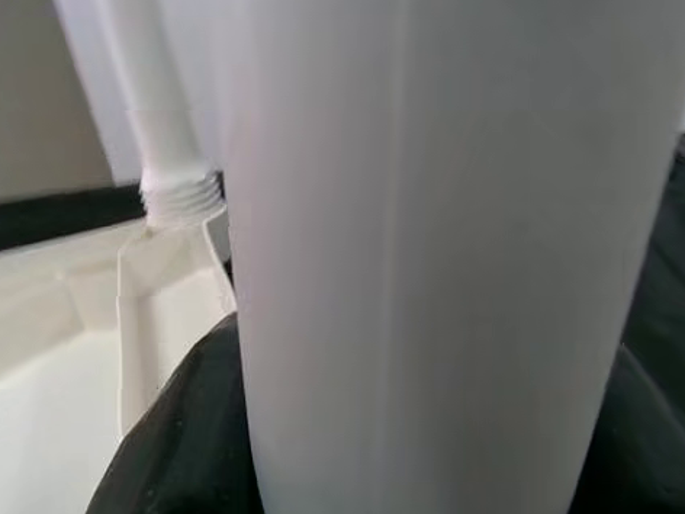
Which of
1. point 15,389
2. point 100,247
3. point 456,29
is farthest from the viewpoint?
point 100,247

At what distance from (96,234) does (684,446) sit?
1.232ft

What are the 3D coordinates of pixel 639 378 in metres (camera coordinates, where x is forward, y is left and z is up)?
(0.063, -0.032, -0.013)

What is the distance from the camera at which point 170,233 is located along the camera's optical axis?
363 millimetres

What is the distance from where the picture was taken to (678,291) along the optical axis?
27.4cm

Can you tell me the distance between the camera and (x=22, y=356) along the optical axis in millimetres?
298

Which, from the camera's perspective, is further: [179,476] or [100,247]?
[100,247]

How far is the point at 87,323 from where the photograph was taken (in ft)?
1.06

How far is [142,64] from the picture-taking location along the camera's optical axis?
0.34 metres

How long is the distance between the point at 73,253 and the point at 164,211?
0.06 metres

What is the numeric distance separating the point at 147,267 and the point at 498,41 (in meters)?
0.33

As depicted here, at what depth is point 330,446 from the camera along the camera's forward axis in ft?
0.18

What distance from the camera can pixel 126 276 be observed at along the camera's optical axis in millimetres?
346

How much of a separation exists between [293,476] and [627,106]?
0.05m

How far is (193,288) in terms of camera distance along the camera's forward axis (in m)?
0.33

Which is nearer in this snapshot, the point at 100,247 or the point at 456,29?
the point at 456,29

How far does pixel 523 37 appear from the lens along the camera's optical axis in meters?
0.04

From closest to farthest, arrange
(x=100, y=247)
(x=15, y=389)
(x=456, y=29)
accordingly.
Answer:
(x=456, y=29), (x=15, y=389), (x=100, y=247)

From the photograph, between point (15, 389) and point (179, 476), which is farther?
point (15, 389)

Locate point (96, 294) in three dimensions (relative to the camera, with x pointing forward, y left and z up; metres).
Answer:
(0.337, 0.141, -0.021)

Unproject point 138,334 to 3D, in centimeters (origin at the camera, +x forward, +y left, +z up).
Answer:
(29.8, 10.4, -4.0)
